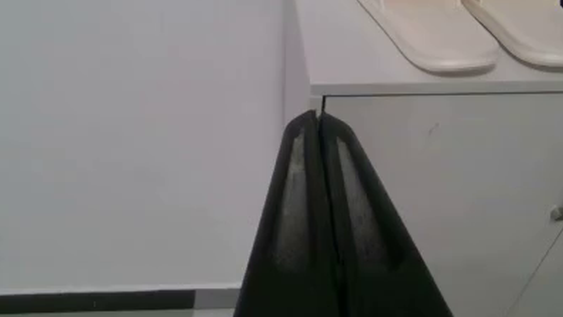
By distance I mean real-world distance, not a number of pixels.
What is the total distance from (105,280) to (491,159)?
0.685 metres

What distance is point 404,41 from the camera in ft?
0.985

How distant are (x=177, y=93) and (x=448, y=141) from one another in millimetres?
353

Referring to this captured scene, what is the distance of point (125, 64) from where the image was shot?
21.10 inches

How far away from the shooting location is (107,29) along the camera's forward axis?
50.6cm

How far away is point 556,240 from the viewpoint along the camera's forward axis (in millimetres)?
409

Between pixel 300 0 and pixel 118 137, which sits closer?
pixel 300 0

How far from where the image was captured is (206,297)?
0.847m

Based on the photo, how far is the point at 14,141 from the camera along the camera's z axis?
0.594 metres

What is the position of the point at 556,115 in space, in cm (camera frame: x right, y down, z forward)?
(18.7, -2.9, 31.1)

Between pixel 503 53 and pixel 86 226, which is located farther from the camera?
pixel 86 226

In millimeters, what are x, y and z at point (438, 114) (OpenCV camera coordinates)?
(102, -29, 299)

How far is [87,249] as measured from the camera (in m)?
0.743

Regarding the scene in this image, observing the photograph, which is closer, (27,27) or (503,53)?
(503,53)

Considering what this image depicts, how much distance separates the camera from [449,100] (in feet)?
0.961

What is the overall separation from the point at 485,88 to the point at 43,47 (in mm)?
463

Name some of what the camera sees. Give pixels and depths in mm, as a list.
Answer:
- cream slippers [476,0]: 341 mm

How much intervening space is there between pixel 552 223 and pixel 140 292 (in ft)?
2.183
